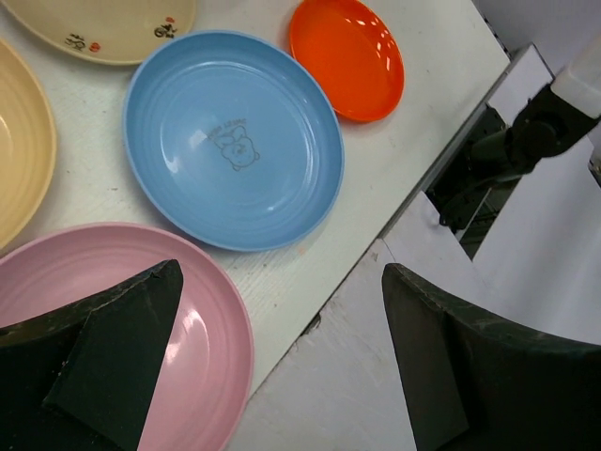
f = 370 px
> Is the TCP nearer the blue plate at (236, 141) or the pink plate at (202, 366)?
the pink plate
